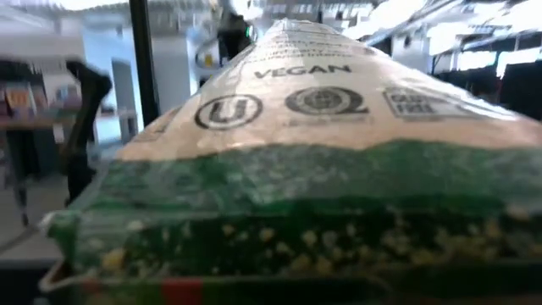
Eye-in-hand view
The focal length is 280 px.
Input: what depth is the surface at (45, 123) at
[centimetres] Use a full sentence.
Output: From where the picture was taken, the surface at (45, 123) is about 263.5 cm away.
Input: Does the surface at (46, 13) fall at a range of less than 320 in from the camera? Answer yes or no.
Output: Yes.
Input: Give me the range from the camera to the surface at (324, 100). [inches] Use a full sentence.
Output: The distance between the lens and the surface at (324, 100) is 2.9 in.
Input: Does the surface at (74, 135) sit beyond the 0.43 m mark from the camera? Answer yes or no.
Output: Yes.
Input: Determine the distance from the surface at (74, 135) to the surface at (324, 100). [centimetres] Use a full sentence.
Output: The surface at (74, 135) and the surface at (324, 100) are 85.6 cm apart.
